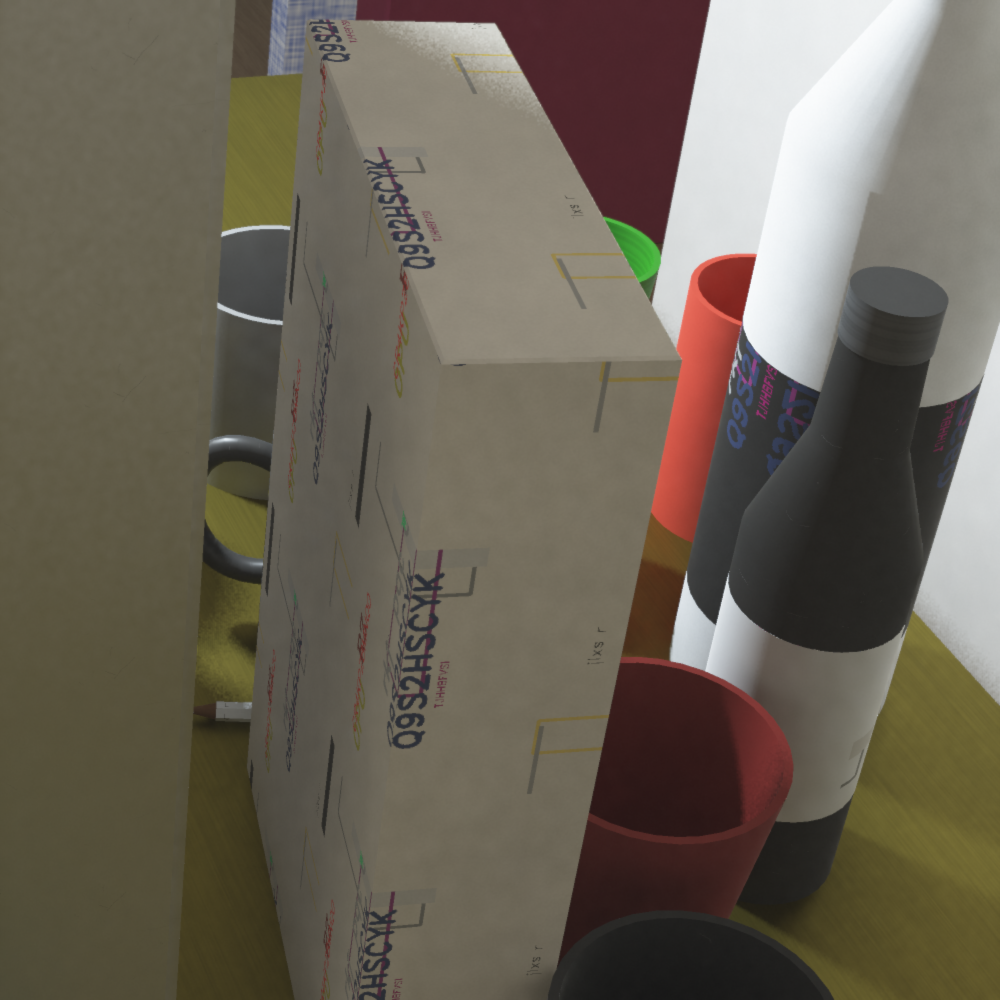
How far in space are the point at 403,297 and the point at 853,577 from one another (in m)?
0.227

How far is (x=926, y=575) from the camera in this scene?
1249 millimetres

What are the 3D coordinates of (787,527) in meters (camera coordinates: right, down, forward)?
(0.090, 0.009, 0.677)

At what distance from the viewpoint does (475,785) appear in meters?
0.550

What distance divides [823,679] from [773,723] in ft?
0.082

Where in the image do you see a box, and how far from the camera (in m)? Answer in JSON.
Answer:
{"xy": [443, 520], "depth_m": 0.496}

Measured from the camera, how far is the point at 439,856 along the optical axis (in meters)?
0.562

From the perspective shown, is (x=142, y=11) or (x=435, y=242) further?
(x=435, y=242)

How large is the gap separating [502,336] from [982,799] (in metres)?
0.408

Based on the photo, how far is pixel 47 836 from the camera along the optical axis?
545 mm

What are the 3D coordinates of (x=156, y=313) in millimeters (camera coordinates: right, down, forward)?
(-74, -40, 462)

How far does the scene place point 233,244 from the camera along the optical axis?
3.025ft

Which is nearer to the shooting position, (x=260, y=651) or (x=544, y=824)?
(x=544, y=824)

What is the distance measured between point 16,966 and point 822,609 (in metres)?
0.270

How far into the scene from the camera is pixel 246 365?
0.875 m

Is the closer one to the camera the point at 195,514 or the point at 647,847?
the point at 195,514

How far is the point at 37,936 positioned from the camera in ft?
1.853

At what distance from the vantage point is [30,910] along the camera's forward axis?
1.833 feet
